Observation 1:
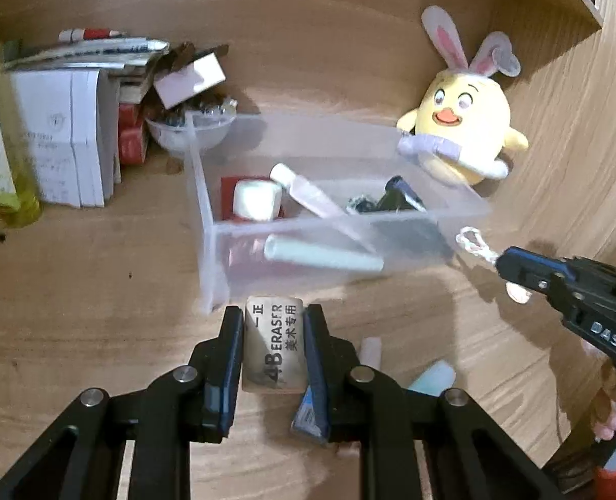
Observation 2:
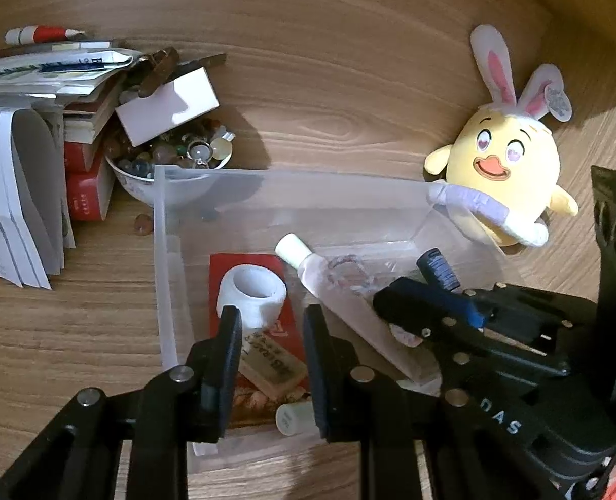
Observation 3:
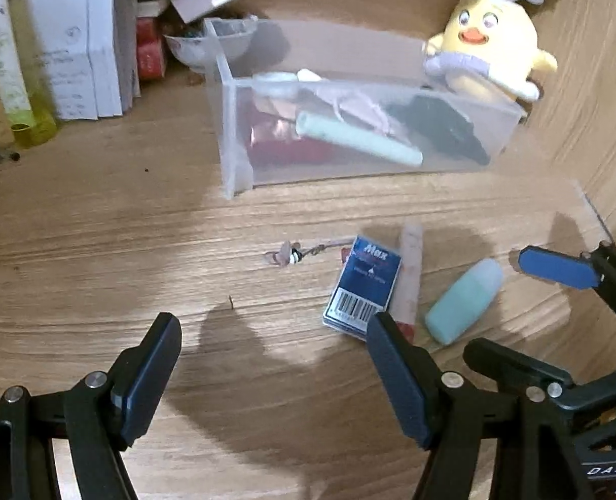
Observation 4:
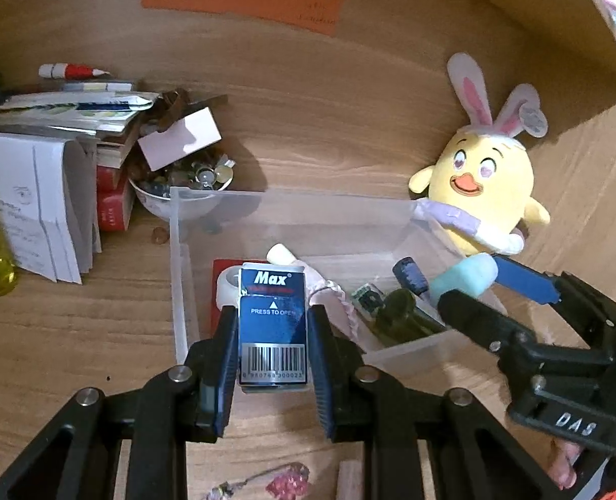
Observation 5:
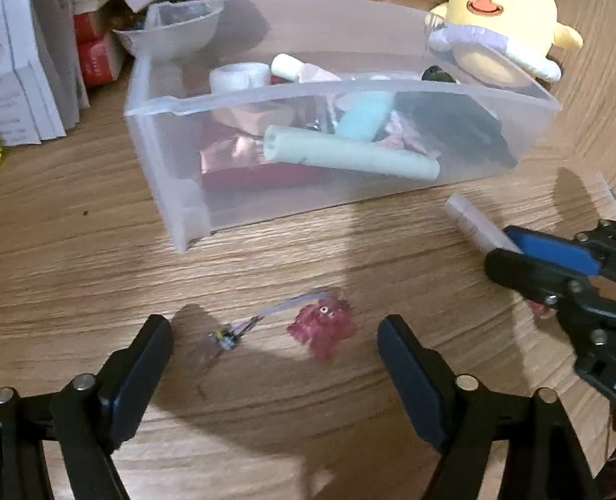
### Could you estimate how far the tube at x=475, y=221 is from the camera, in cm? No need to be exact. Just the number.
14

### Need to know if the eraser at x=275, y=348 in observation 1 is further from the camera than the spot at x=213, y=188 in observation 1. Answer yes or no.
no

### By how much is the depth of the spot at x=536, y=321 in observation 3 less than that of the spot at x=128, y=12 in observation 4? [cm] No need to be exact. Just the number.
3

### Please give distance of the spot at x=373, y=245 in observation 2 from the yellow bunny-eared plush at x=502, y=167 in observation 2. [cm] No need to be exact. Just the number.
18

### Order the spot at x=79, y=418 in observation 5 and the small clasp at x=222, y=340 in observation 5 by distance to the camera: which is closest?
spot at x=79, y=418 in observation 5

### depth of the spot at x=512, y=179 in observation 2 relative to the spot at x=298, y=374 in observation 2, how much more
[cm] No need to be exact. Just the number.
15

